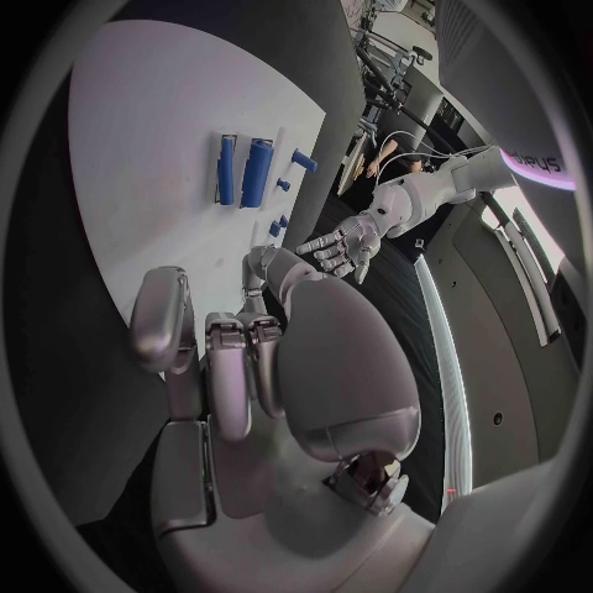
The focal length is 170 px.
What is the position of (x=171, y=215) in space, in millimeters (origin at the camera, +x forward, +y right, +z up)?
(115, -107, 56)

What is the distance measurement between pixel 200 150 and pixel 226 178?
33 mm

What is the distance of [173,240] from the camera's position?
0.428 ft

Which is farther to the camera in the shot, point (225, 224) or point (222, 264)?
point (222, 264)

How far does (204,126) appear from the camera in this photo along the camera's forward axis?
97 millimetres

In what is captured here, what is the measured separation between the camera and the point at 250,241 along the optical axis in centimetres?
28.5

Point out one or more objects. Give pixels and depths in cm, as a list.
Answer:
- blocks (257, 173): 15.7 cm

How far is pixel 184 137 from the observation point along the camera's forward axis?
8.8 cm

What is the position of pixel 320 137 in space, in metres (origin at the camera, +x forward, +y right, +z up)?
(0.329, 0.066, 0.307)

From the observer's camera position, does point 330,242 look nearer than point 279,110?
No

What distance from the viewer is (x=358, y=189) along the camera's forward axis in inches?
80.33

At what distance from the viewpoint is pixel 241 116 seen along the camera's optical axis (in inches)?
4.82

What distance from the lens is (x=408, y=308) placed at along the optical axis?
5.288 ft

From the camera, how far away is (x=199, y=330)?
0.821ft

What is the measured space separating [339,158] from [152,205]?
0.69m

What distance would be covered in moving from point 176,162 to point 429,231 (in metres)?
3.00

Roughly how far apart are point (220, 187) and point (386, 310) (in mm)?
1626

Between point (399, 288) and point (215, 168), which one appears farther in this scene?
point (399, 288)
